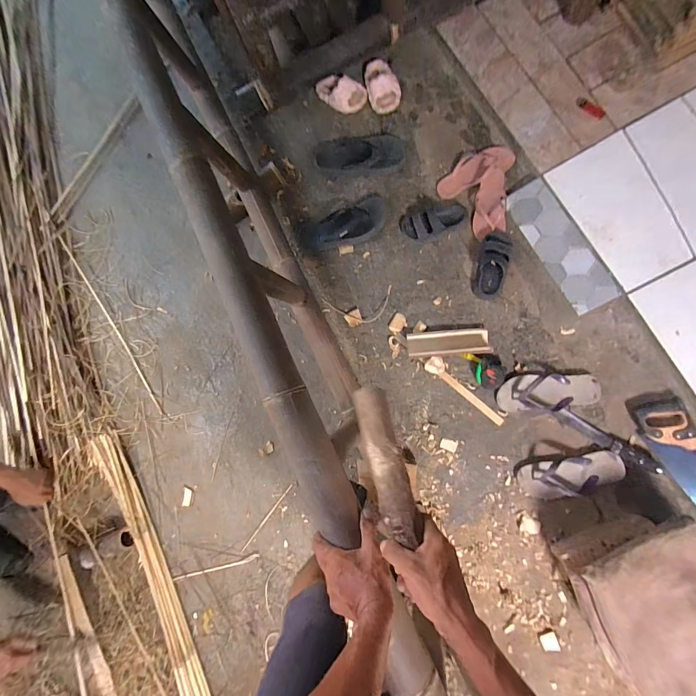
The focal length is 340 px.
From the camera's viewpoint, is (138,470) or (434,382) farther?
(138,470)

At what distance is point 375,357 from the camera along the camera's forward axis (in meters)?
1.045

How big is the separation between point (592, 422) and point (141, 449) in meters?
1.381

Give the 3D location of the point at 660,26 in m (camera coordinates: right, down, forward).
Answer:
(0.766, -0.788, 0.830)

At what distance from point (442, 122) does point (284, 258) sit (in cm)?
65.2

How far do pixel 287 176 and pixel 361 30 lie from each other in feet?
1.542

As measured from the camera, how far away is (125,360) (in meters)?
1.182

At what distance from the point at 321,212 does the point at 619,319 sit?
0.910 m

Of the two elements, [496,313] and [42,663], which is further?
[42,663]

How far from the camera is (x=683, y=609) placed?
712 mm

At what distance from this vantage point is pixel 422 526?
0.460 m

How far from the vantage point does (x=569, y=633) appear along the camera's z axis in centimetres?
88.4

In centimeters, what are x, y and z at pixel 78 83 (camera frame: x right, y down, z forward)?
(-100.5, -98.8, 126.1)

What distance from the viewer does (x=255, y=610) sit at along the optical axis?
102.6 cm

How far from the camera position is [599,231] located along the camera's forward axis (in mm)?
917

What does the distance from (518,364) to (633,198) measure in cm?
50.3

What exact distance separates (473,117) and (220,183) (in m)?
0.829

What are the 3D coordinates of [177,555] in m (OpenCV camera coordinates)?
(-0.552, 0.668, 1.092)

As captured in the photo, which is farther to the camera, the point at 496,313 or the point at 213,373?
the point at 213,373

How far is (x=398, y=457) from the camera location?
0.493 meters

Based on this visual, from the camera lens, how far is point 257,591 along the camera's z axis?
1.032 metres
